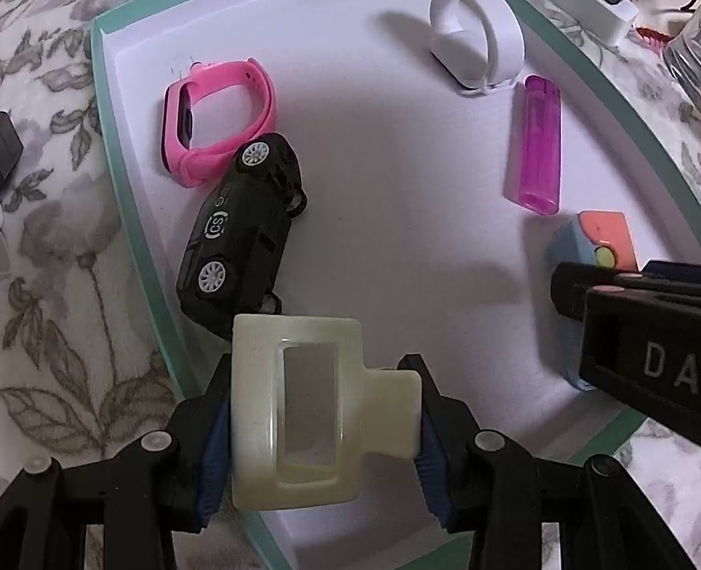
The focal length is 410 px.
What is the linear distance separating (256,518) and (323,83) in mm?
181

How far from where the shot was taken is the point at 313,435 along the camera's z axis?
0.099m

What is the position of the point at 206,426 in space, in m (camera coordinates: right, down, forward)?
(-0.031, 0.032, 0.083)

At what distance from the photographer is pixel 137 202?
143 mm

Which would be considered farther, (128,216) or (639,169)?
(639,169)

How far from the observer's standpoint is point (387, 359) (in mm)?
141

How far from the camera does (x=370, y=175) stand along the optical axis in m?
0.162

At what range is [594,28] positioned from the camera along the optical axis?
0.216m

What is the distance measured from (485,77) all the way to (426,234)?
0.273ft

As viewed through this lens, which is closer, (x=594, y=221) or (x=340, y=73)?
(x=594, y=221)

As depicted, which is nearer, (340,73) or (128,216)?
(128,216)

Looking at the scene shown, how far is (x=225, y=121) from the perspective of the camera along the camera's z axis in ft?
0.550

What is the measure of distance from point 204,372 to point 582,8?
0.332 m

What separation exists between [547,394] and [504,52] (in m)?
0.144

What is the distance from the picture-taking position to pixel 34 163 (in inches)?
6.33

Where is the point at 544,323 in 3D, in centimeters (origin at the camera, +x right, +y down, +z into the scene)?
(7.7, 1.6, 14.8)

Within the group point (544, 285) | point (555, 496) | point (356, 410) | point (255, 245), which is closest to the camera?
point (555, 496)

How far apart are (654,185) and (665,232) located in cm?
2.5

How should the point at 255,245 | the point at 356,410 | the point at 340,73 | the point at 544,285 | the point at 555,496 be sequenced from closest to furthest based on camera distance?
the point at 555,496, the point at 356,410, the point at 255,245, the point at 544,285, the point at 340,73

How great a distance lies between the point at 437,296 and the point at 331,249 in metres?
0.043

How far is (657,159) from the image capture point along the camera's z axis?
0.504ft

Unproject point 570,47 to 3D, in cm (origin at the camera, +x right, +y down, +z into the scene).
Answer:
(12.1, -12.4, 16.8)

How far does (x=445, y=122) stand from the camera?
0.174 metres
